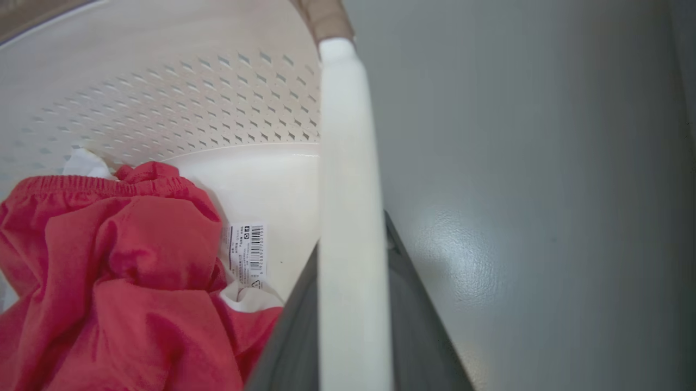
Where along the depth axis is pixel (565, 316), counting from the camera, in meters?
I'd say 0.241 m.
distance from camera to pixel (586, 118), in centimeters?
I'd say 26.6 cm.
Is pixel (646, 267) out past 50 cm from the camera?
No.
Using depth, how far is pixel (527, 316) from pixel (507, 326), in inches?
Roughly 0.9 in in a straight line.
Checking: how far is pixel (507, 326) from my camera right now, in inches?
It's about 9.7 in away.
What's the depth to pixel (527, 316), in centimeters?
I'd say 24.7 cm.
